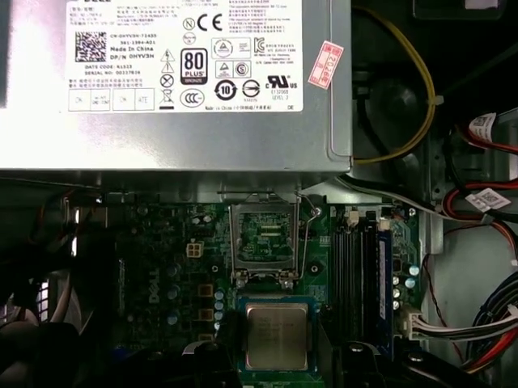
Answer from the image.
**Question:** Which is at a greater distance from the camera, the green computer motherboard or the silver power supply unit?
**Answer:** green computer motherboard

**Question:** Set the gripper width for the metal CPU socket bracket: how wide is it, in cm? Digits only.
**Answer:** 4.9

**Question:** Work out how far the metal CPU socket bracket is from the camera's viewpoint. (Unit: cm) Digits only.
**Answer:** 23.7

